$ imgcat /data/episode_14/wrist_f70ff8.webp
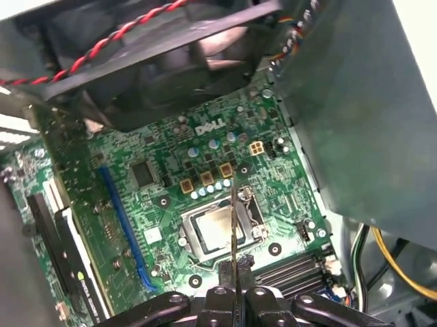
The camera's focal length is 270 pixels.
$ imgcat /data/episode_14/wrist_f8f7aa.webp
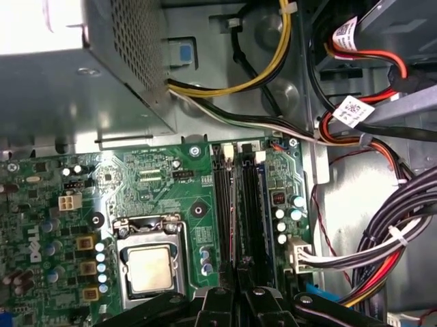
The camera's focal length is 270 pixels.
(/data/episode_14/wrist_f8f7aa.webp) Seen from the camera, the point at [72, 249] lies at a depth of 19.6 cm.
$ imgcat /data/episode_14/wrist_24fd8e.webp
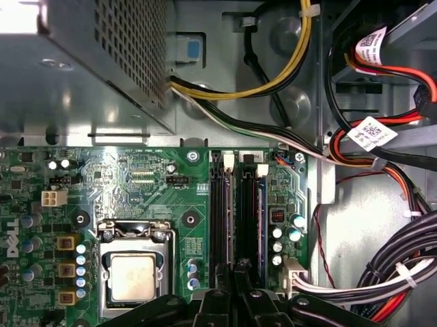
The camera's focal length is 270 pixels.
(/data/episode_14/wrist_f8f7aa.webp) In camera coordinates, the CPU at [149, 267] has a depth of 19.2 cm.
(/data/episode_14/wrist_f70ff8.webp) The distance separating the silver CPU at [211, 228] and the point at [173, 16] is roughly 17.3 cm.
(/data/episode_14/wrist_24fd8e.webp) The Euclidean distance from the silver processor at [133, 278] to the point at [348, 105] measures 19.0 cm.
